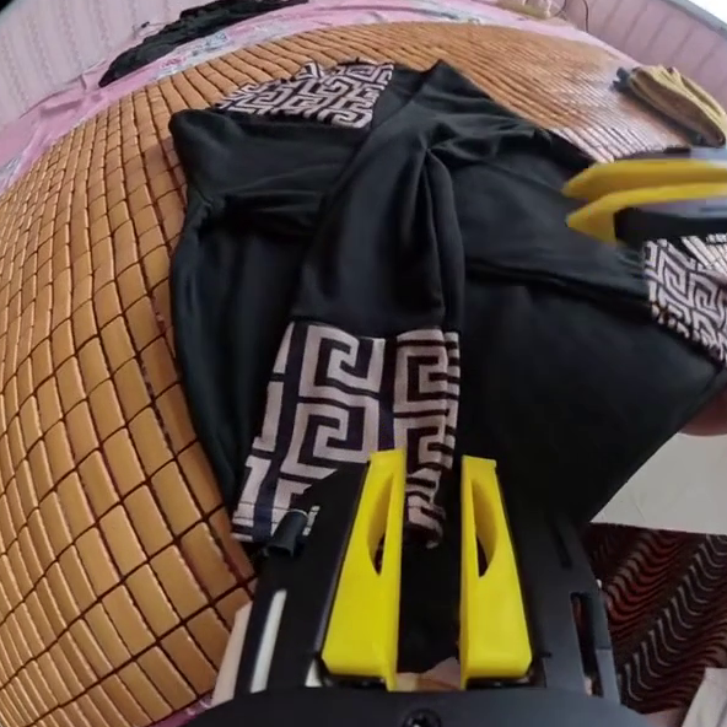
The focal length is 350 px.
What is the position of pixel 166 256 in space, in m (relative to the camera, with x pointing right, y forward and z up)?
(-0.164, 0.267, 0.095)

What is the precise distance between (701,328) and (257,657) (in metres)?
0.371

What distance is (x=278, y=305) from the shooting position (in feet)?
0.769

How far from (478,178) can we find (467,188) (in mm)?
23

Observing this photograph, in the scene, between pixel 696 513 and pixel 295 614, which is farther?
pixel 696 513

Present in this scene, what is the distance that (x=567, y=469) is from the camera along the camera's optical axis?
0.185 metres

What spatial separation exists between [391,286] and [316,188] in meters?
0.123

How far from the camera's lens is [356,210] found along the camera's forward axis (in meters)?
0.254

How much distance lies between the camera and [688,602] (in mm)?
171

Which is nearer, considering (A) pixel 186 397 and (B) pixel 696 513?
(A) pixel 186 397

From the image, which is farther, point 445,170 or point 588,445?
point 445,170

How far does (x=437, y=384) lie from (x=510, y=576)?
138mm

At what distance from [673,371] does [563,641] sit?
27.1 cm

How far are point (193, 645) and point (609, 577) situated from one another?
433 millimetres

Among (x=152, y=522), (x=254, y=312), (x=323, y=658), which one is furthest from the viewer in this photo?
(x=254, y=312)

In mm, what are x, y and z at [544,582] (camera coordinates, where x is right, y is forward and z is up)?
(40, 59, -48)

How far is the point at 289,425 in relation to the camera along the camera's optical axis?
0.193 meters

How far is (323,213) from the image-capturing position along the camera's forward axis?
0.262m

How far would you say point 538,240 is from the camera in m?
0.261

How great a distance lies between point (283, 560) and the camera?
0.246 ft

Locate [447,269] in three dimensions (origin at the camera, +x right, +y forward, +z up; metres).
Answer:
(0.055, 0.233, 0.066)

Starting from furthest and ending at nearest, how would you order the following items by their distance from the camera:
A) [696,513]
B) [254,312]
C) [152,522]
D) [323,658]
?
1. [696,513]
2. [254,312]
3. [152,522]
4. [323,658]

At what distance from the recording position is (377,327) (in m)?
0.220
